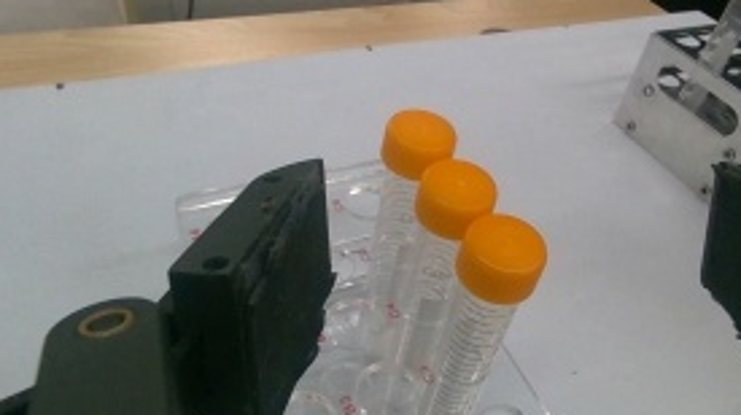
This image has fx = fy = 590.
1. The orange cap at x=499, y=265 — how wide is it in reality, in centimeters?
1.9 cm
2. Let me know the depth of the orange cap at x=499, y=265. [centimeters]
13.5 cm
